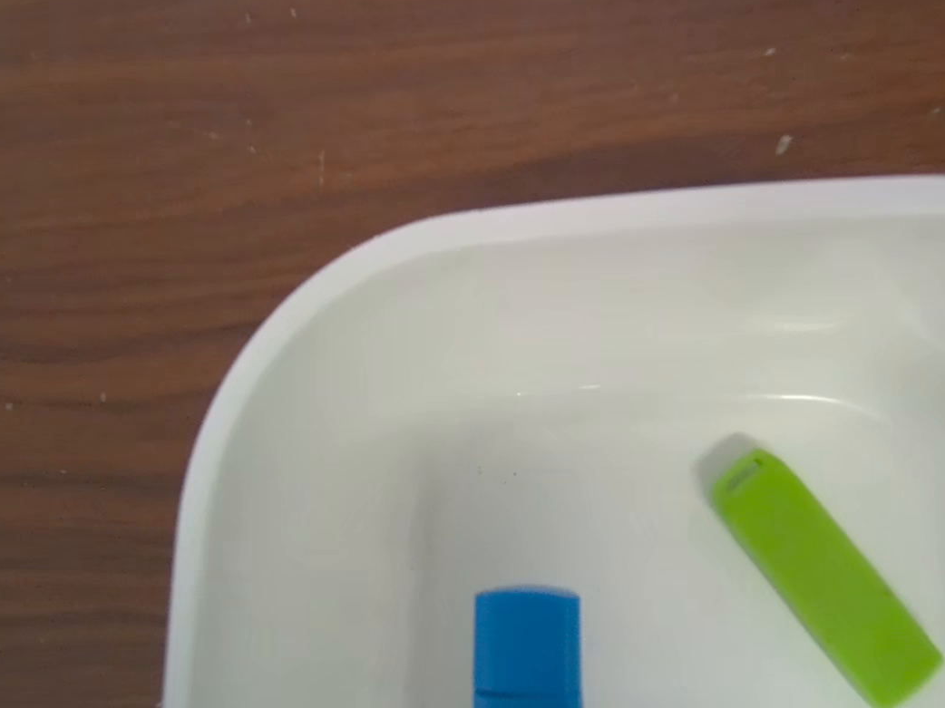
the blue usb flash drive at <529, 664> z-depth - 9 cm
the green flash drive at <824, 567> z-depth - 14 cm
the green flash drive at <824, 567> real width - 2 cm
